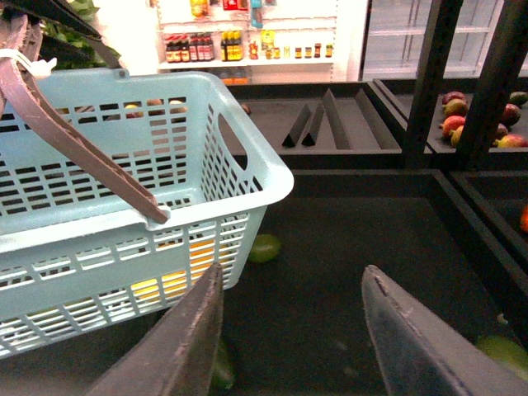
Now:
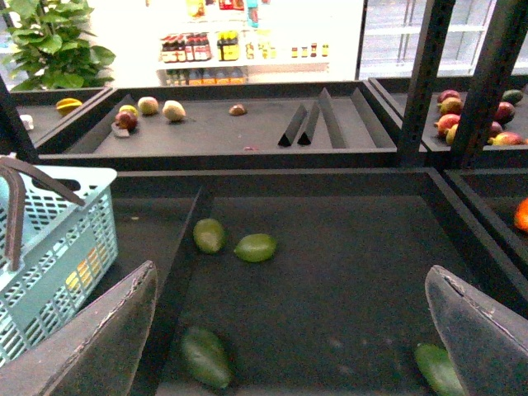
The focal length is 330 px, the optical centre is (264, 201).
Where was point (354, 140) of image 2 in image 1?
[358, 141]
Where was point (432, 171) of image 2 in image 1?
[437, 173]
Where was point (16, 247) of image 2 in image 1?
moved
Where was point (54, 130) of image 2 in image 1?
hidden
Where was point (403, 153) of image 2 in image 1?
[409, 154]
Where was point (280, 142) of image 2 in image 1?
[284, 142]
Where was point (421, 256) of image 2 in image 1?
[426, 258]
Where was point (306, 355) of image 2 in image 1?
[311, 357]
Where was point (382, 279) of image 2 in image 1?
hidden
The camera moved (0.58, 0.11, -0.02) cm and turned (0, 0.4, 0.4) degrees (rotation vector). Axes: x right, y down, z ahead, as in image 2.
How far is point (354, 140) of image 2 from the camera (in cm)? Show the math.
Same point in image 1: (358, 141)
Lens distortion: small
Corrected for the turn = (358, 141) rotated by (0, -0.4, -0.4) degrees = (355, 140)
Disparity in x = 355 - 354 = 1 px, too small to triangulate
Estimated depth ≈ 111.4 cm
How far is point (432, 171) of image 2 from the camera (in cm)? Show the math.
Same point in image 1: (437, 173)
Lens distortion: small
Corrected for the turn = (437, 173) rotated by (0, -0.4, -0.4) degrees = (434, 172)
Disparity in x = 434 - 432 = 2 px, too small to triangulate
Estimated depth ≈ 81.3 cm
